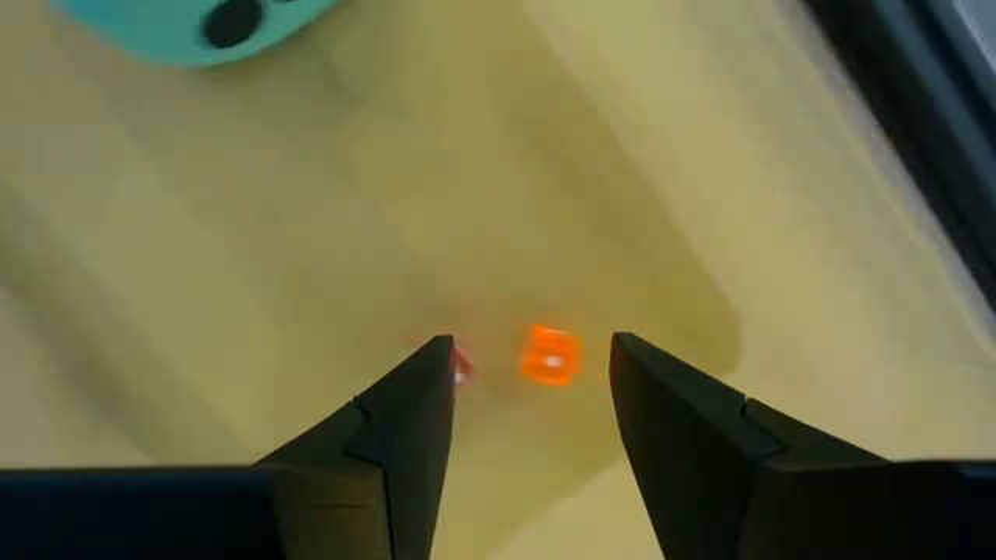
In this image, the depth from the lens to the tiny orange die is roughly 15.8 cm.
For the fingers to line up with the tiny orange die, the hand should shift 0.5 cm to the right.
